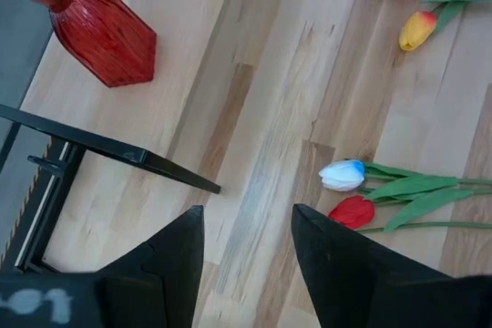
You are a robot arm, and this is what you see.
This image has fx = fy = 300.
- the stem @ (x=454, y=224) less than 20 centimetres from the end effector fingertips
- no
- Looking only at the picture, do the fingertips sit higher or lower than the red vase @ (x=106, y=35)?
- lower
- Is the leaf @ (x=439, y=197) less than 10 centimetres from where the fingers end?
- no
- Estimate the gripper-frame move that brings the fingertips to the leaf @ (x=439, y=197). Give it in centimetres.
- 21.6 centimetres right, 8.0 centimetres down and 18.3 centimetres forward
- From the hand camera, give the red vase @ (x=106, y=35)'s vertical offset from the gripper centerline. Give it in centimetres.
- 7.3 centimetres up
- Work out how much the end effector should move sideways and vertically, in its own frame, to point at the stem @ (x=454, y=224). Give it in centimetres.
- 22.8 centimetres right and 10.5 centimetres down
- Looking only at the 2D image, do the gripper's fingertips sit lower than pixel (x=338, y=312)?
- no
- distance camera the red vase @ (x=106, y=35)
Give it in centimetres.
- 23.1 centimetres
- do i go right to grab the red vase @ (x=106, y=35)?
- no
